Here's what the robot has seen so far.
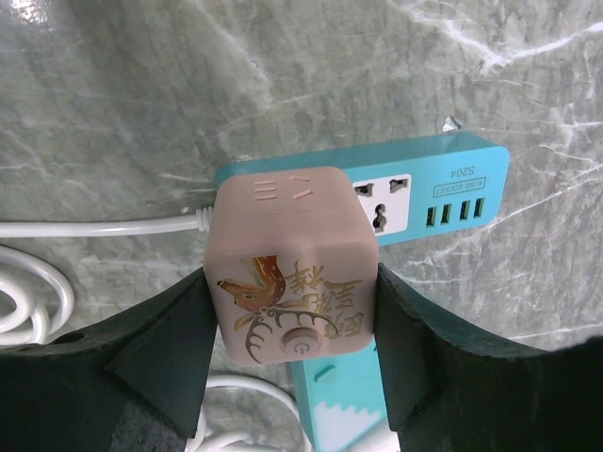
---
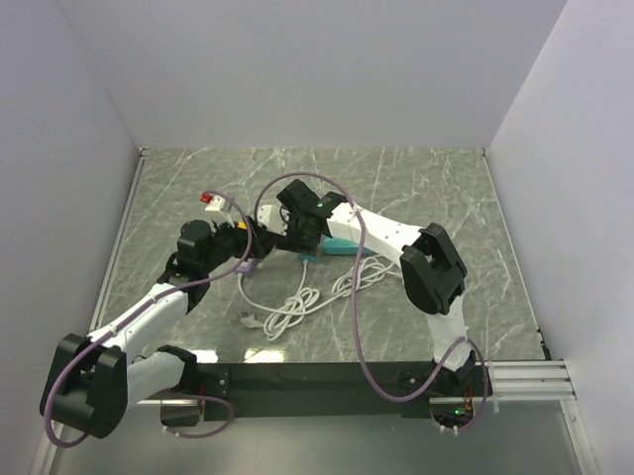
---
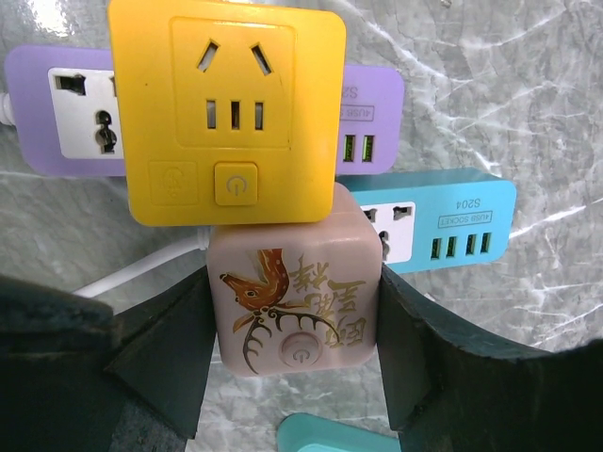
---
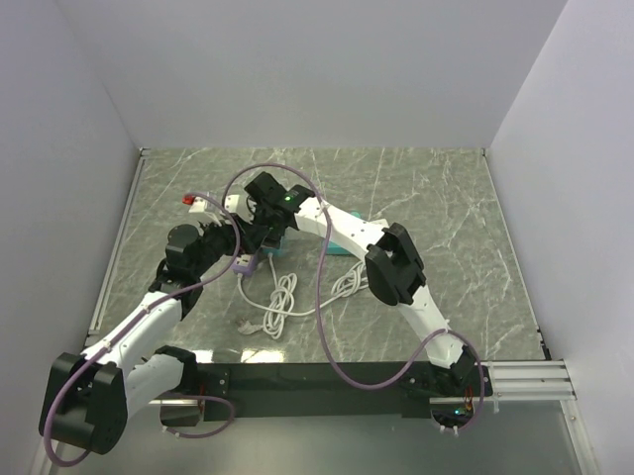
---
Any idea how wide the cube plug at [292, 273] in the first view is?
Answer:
54 mm
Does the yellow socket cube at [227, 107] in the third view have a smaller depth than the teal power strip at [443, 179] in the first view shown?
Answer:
yes
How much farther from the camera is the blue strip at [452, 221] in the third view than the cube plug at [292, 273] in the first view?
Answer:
68 mm
